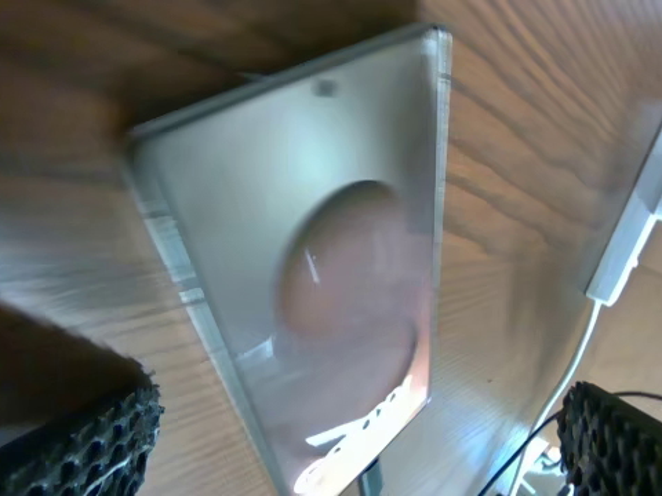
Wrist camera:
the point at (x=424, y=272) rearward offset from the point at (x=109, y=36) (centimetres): 8.4
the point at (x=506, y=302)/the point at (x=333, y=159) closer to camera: point at (x=333, y=159)
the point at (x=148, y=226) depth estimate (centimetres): 8.3
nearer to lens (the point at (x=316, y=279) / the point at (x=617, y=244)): point at (x=316, y=279)
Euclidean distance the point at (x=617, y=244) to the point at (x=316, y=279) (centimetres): 43.9
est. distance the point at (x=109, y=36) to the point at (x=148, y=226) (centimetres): 3.2
